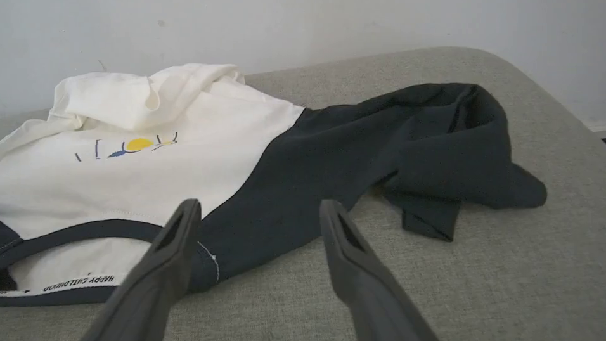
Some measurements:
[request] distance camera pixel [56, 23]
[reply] approximately 0.43 m
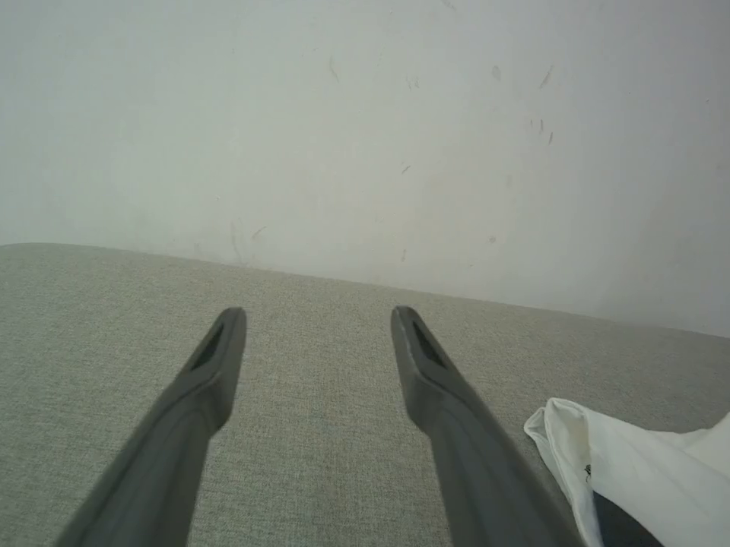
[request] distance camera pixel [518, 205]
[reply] approximately 0.56 m
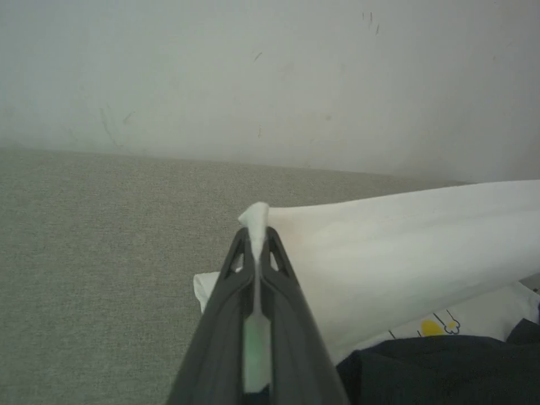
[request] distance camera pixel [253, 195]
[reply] approximately 0.34 m
